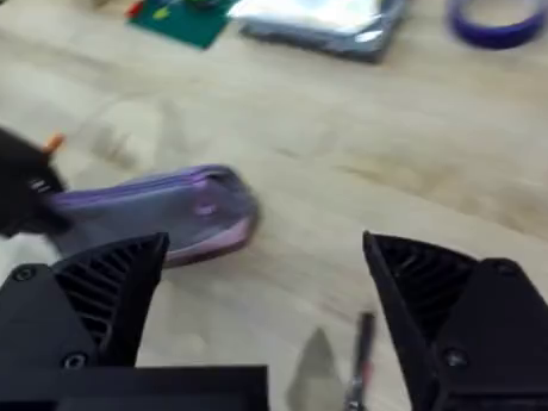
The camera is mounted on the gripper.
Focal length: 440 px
Q: Depth reading at the spot at <187, 184> (cm)? Answer in JSON.
A: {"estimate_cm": 38.3}
Q: Please tell me the depth of the spot at <303, 57> as seen from the camera. Measure in cm. Answer in JSON.
A: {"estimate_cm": 52.8}
Q: Does the spot at <212, 129> appear deeper in the image than the spot at <537, 285>? Answer in JSON.
A: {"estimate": true}
Q: The spot at <484, 247> — depth (cm)? Answer in JSON.
A: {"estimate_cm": 38.1}
Q: What is the distance between the camera and the spot at <123, 112> (cm)? Answer in JSON.
A: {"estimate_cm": 57.4}
Q: Would you say the spot at <299, 106> sits under 90 cm away from the camera? Answer in JSON.
A: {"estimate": true}
Q: Can you measure the spot at <187, 184> to the spot at <212, 129> (cm)? Answer in JSON.
A: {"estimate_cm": 15.6}
